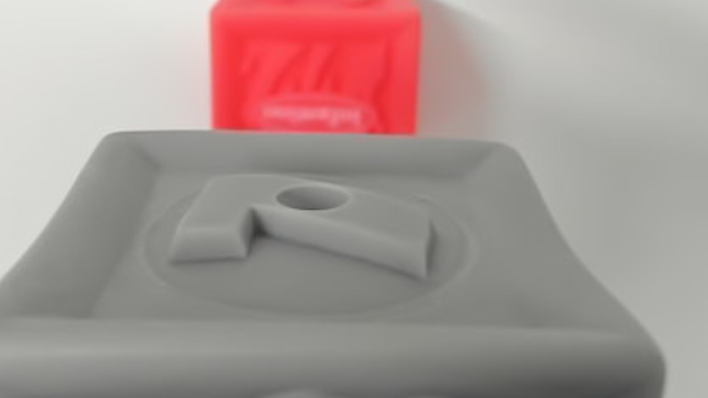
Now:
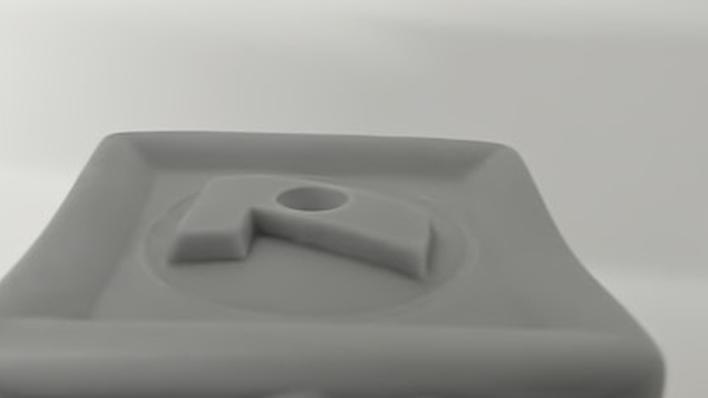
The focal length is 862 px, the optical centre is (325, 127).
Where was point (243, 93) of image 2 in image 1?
out of view
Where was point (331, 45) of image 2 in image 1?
out of view
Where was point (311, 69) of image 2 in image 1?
out of view
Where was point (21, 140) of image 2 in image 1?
out of view
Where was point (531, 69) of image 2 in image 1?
out of view
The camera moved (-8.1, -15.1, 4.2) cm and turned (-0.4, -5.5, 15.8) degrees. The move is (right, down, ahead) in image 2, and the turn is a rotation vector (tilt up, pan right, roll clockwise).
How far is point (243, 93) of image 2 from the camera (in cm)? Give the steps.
Same point in image 1: out of view, so can't triangulate
Depth by eye ~ 18.9 cm
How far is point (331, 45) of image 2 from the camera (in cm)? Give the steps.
Same point in image 1: out of view, so can't triangulate
Depth by eye ~ 18.5 cm
